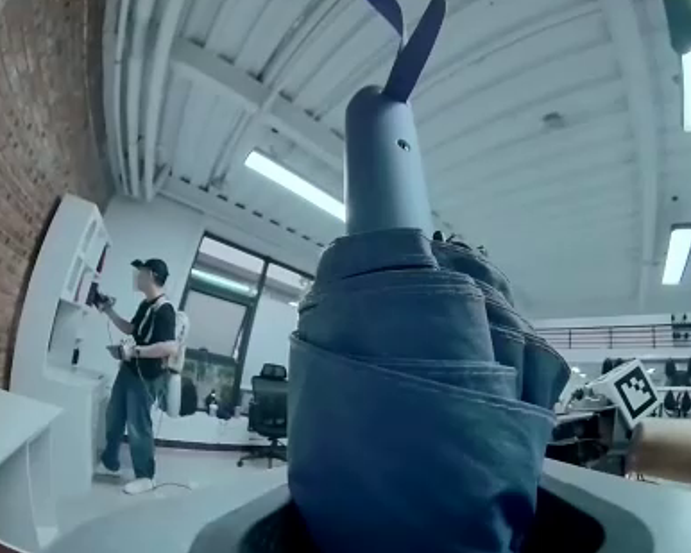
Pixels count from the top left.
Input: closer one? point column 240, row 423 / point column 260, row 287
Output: Point column 240, row 423.
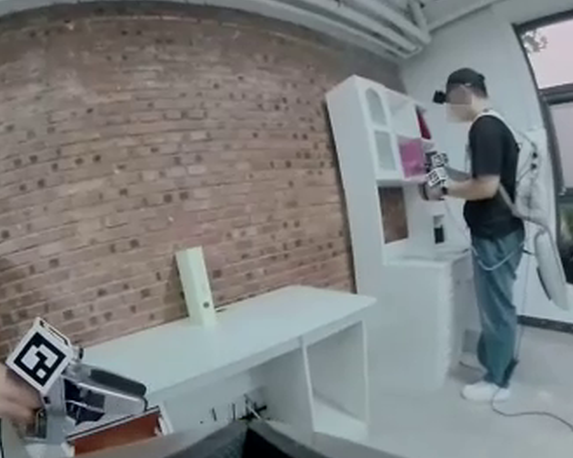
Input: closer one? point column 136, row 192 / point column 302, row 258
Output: Point column 136, row 192.
